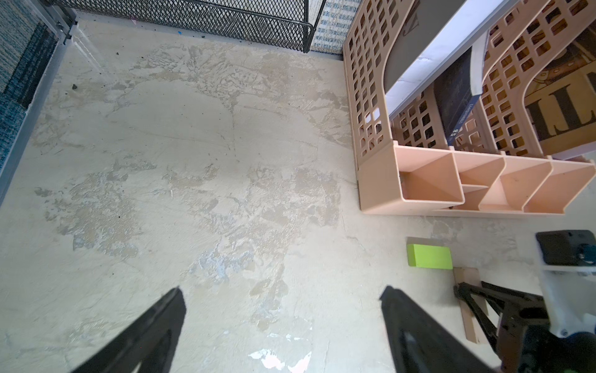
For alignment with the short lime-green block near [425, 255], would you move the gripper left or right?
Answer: From the hand's current position, the short lime-green block near [425, 255] is to the right.
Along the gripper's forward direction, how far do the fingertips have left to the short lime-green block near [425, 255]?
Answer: Counting only the direction the gripper points, the short lime-green block near [425, 255] is ahead of the jaw tips by 16cm.
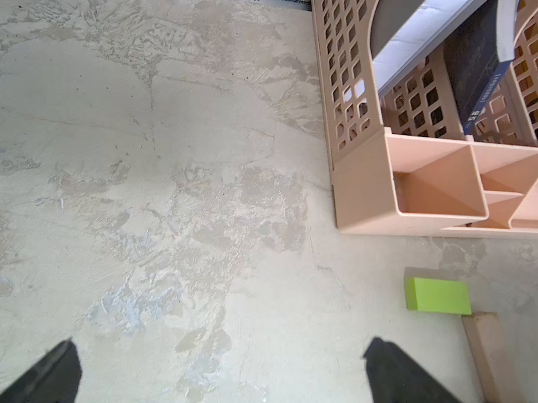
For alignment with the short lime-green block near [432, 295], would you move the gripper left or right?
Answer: From the hand's current position, the short lime-green block near [432, 295] is to the right.
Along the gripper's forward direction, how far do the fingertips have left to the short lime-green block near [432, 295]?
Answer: Counting only the direction the gripper points, the short lime-green block near [432, 295] is ahead of the jaw tips by 16cm.
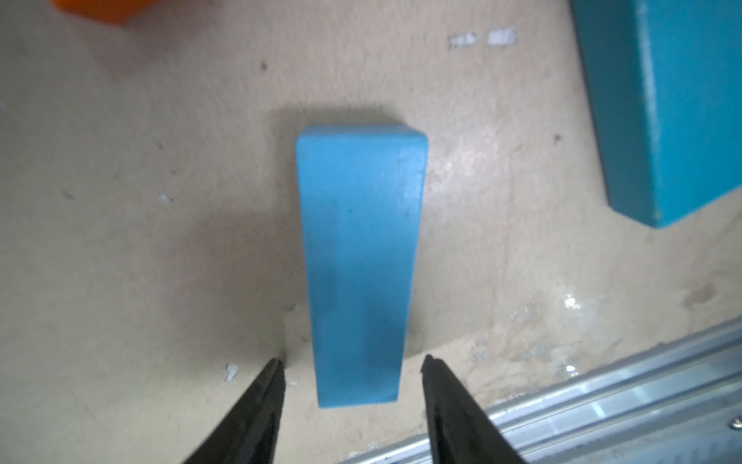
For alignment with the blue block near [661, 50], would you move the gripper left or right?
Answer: From the hand's current position, the blue block near [661, 50] is to the right.
